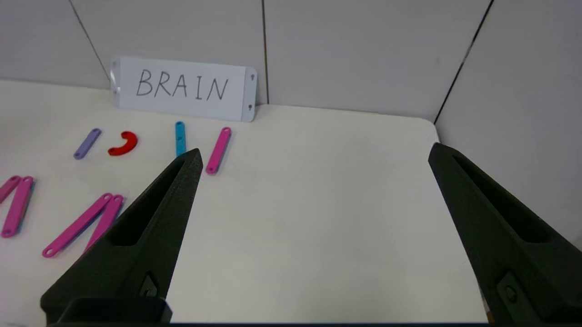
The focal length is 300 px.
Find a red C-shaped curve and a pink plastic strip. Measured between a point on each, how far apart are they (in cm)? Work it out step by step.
Red C-shaped curve: pixel (116, 151), depth: about 60.1 cm
Pink plastic strip: pixel (215, 160), depth: about 57.2 cm
Gap across the image: about 21.2 cm
Depth gap = 60.1 - 57.2 = 2.9 cm
Straight-line distance = sqrt(gap across the image^2 + depth gap^2) = sqrt(21.2^2 + 2.9^2) = 21.4 cm
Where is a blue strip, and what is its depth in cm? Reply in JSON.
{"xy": [180, 132], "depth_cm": 63.2}
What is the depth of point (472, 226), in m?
0.097
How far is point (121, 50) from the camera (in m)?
0.658
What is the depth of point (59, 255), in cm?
45.8
